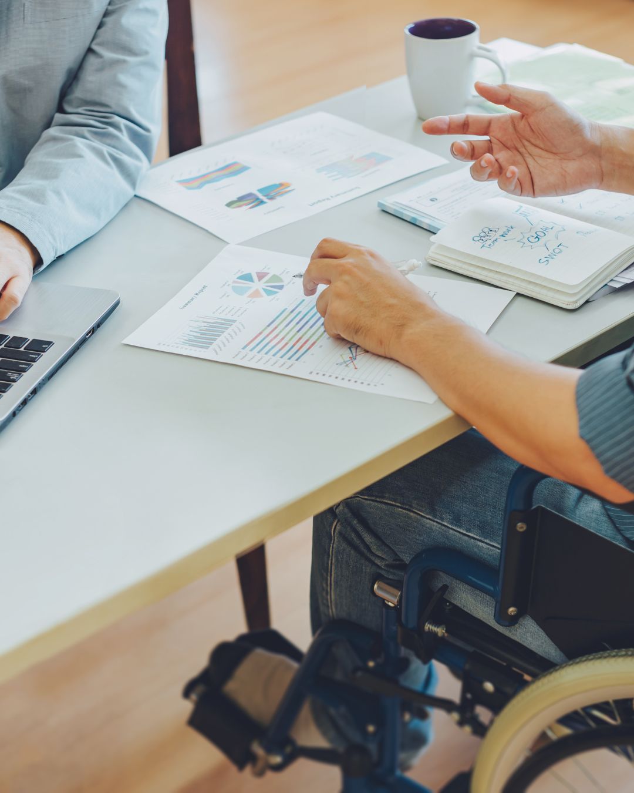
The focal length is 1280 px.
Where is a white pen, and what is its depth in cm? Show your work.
Pixel: (398, 265)
Edges: (293, 276), (421, 263)
Size in pixels = sqrt((421 - 293)^2 + (276 - 263)^2) = 129 px
Actual size: about 12.0 cm
Distance from the camera = focal length * actual size / size in pixels = 1280 * 12.0 / 129 = 119.1 cm
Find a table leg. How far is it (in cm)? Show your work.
Pixel: (255, 588)
Edges: (251, 550), (258, 629)
Size in pixels = sqrt((258 - 251)^2 + (629 - 550)^2) = 79 px
Actual size: about 9.9 cm
Distance from the camera = focal length * actual size / size in pixels = 1280 * 9.9 / 79 = 160.4 cm
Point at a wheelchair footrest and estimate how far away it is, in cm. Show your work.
Pixel: (221, 706)
Edges: (216, 745), (251, 632)
Size in pixels = sqrt((251 - 216)^2 + (745 - 632)^2) = 118 px
Actual size: about 13.4 cm
Distance from the camera = focal length * actual size / size in pixels = 1280 * 13.4 / 118 = 145.4 cm
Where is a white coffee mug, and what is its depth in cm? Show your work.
Pixel: (444, 64)
Edges: (436, 115), (451, 19)
Size in pixels = sqrt((451 - 436)^2 + (115 - 19)^2) = 97 px
Actual size: about 10.9 cm
Distance from the camera = focal length * actual size / size in pixels = 1280 * 10.9 / 97 = 143.8 cm
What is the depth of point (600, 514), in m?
1.157
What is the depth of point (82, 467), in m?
1.006
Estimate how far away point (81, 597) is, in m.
0.918
